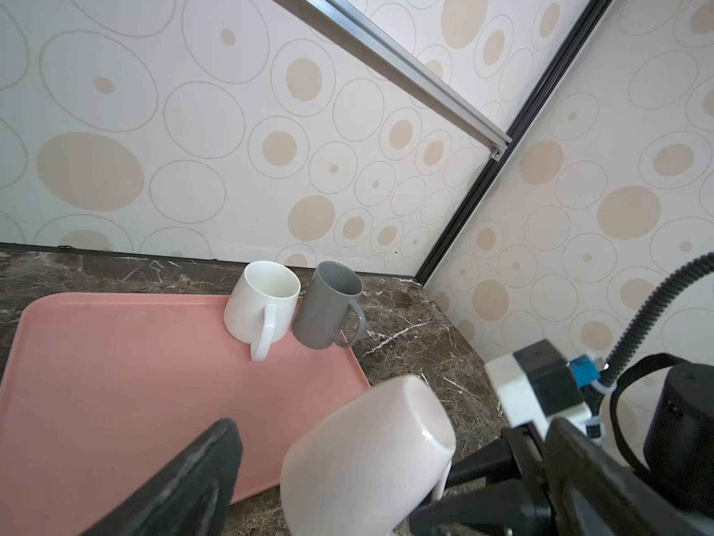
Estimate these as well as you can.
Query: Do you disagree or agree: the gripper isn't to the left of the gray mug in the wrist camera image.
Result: agree
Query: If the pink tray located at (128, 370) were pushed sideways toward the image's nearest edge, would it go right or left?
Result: left
